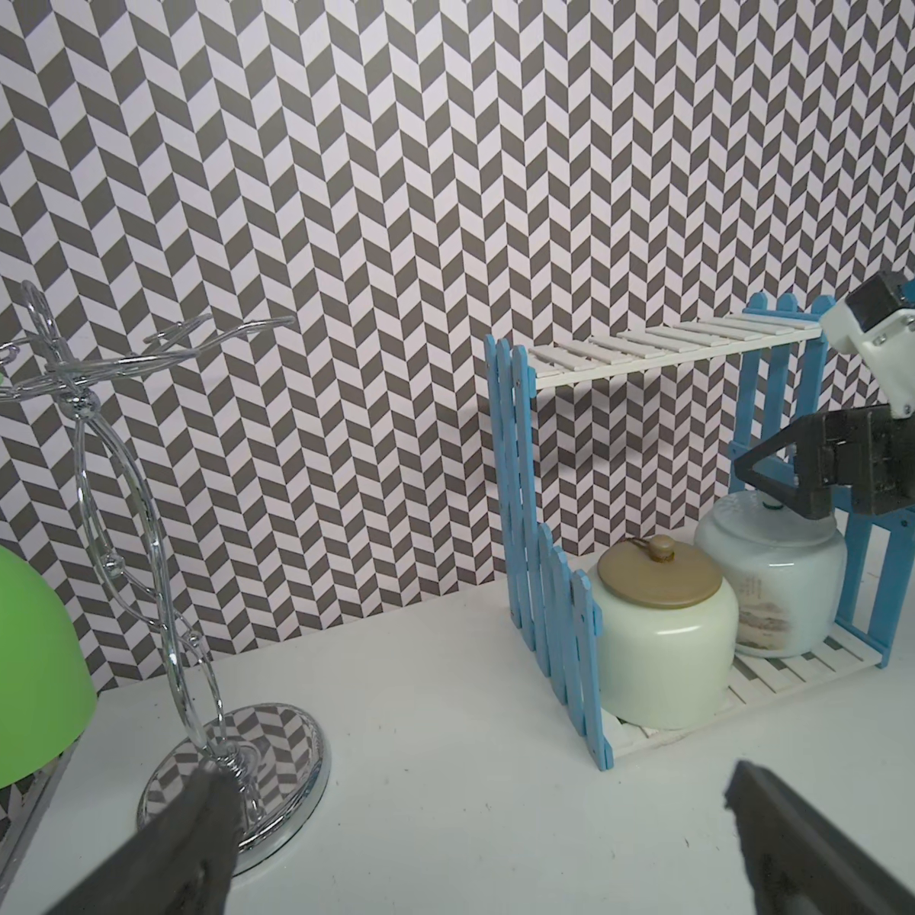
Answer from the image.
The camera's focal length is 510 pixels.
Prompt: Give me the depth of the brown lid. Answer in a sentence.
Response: It's 41.0 cm away.

